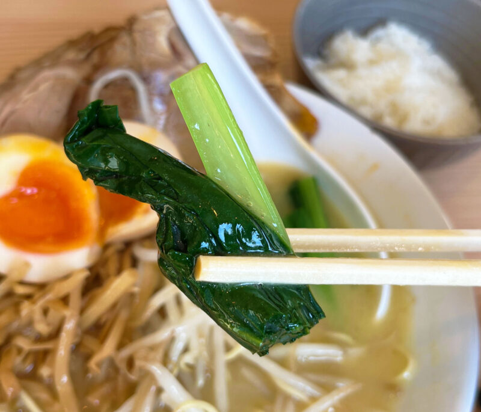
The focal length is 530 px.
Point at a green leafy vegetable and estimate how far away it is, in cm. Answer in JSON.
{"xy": [193, 230], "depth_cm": 11.8}
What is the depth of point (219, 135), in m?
0.122
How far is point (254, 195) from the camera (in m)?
0.122
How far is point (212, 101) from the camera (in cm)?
12.2
